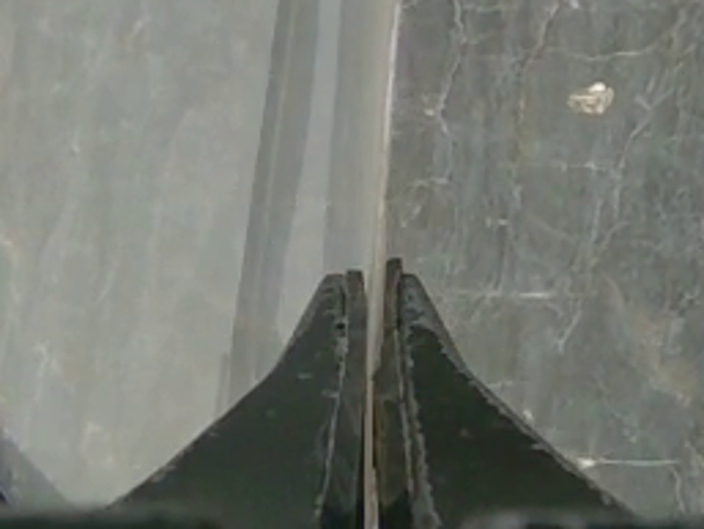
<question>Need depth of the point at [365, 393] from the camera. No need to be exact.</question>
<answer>From where the picture was taken, the point at [365, 393] is about 10 centimeters away.</answer>
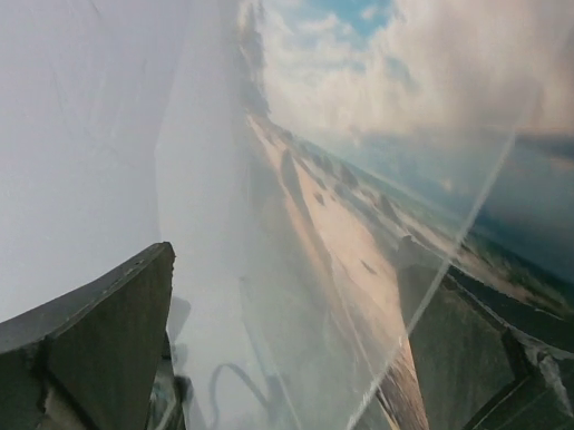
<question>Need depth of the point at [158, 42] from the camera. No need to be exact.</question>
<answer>From where the picture was taken, the point at [158, 42] is about 61 centimeters away.</answer>
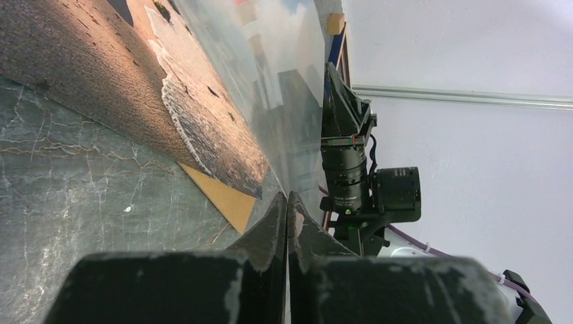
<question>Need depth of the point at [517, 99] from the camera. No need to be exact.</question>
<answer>From where the picture was taken, the point at [517, 99] is about 87 centimeters away.</answer>
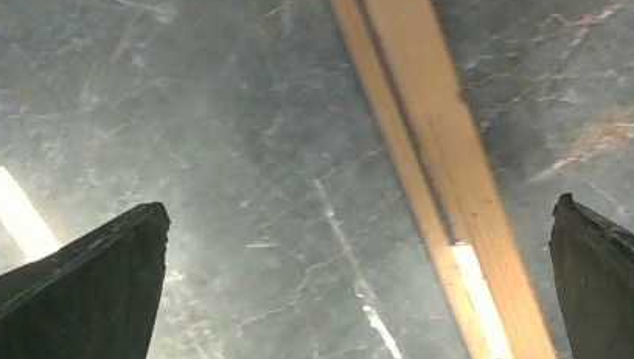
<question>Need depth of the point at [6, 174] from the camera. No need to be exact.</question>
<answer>From where the picture was taken, the point at [6, 174] is about 20 centimeters away.</answer>
